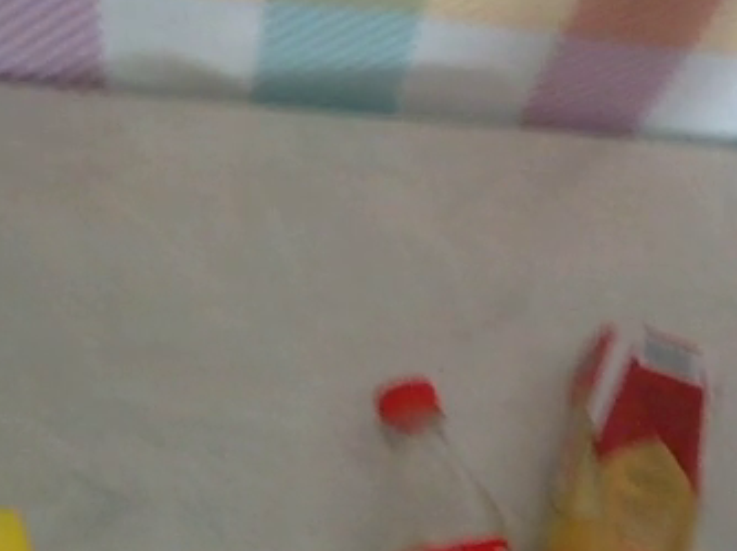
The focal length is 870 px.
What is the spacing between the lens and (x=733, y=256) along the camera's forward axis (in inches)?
21.64

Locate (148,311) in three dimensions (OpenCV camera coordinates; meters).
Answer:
(-0.111, 0.018, 0.459)

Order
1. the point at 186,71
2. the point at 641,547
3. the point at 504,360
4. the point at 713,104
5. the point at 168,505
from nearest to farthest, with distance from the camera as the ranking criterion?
1. the point at 641,547
2. the point at 168,505
3. the point at 504,360
4. the point at 186,71
5. the point at 713,104

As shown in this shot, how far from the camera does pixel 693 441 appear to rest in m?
0.408

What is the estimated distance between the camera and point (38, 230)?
470 millimetres

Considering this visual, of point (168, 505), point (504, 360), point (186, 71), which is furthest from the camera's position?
point (186, 71)

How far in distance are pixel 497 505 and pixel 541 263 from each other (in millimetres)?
151

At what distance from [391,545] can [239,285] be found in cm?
15.7

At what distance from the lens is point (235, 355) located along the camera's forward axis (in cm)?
45.6

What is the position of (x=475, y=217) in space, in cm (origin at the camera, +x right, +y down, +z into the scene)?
(6.6, -3.6, 52.7)

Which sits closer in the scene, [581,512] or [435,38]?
[581,512]

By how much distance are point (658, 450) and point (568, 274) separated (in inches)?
5.74

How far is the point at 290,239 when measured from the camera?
49.5 cm

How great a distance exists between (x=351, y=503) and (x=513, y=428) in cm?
9.6

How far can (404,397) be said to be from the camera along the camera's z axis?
1.363 feet

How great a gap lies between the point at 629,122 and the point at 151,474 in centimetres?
38.2

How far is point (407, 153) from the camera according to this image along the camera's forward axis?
1.770 ft

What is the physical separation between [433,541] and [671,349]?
152mm

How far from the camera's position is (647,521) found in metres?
0.384

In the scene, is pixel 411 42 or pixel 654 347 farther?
pixel 411 42

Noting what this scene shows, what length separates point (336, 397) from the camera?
455mm

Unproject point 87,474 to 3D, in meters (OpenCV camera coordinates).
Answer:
(-0.127, 0.091, 0.416)

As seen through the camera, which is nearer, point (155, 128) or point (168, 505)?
point (168, 505)
